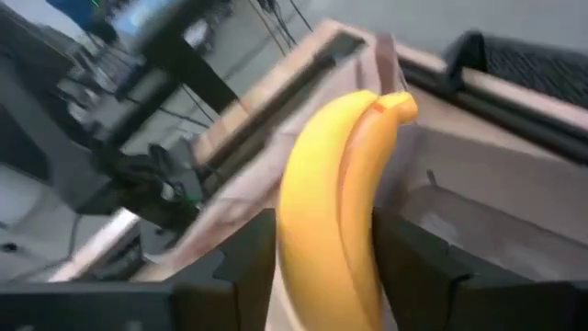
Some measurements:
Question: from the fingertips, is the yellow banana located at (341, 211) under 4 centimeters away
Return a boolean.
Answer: True

